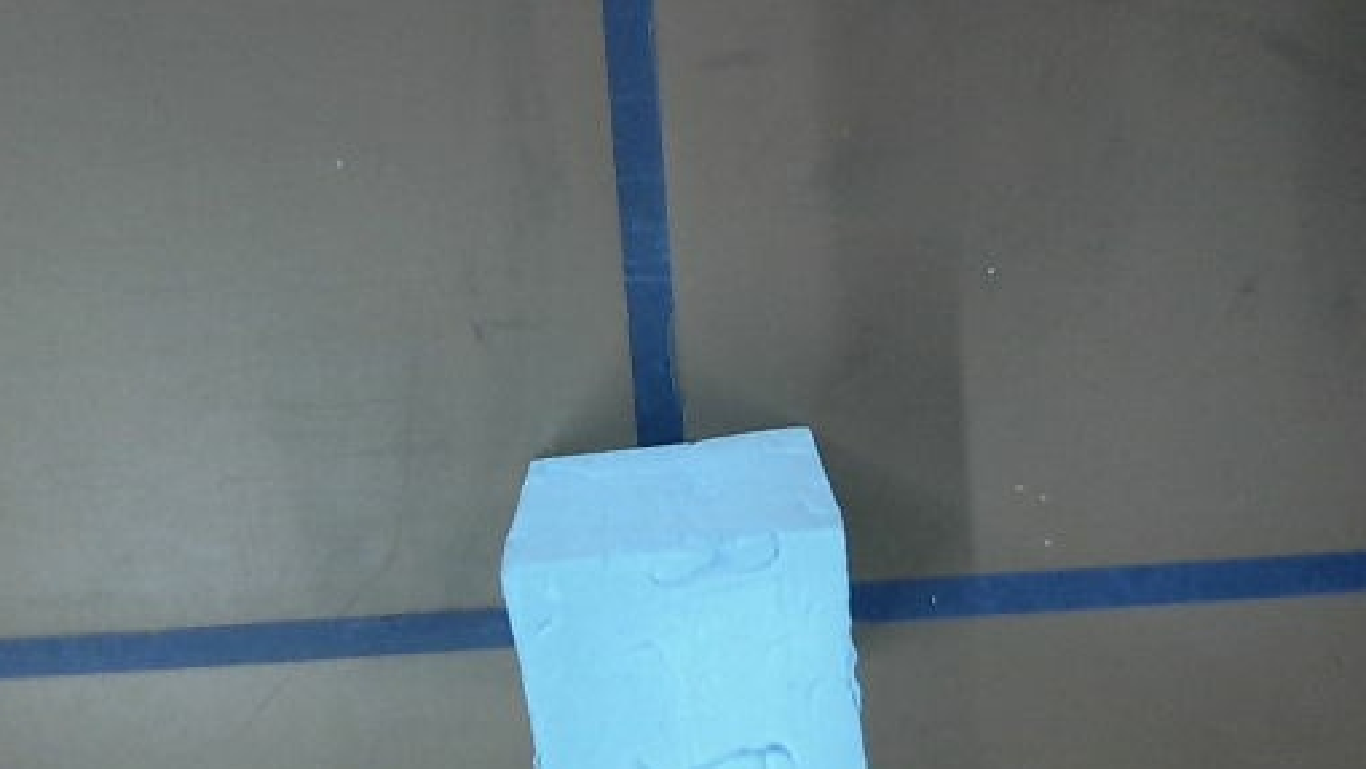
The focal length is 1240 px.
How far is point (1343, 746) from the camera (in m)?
0.285
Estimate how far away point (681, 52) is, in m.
0.248
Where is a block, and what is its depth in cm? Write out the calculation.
Pixel: (678, 572)
Edge pixels: (520, 669), (847, 628)
Span in pixels = √((847 - 520)² + (669 - 628)²) = 330 px
Actual span ≈ 5.7 cm
Distance from the camera = focal length · actual span / span in pixels = 1240 · 5.7 / 330 = 21.4 cm
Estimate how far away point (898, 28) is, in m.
0.246
